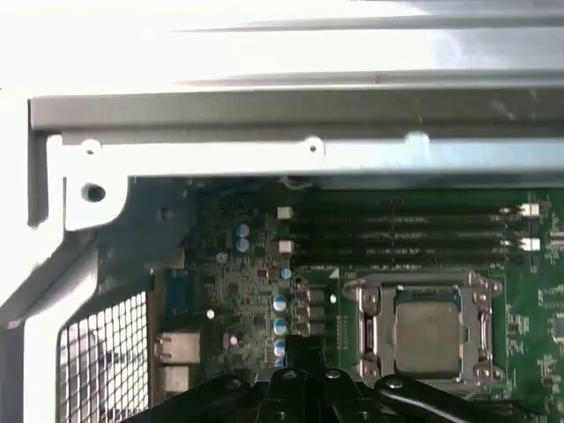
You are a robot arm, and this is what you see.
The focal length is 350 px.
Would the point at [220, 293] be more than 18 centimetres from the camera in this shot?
yep
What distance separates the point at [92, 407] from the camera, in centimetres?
13.6 centimetres
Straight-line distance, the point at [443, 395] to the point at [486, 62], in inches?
9.5 inches
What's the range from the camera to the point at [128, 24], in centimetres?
25.2 centimetres
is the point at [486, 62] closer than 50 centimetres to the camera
yep
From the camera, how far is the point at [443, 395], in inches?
3.9 inches
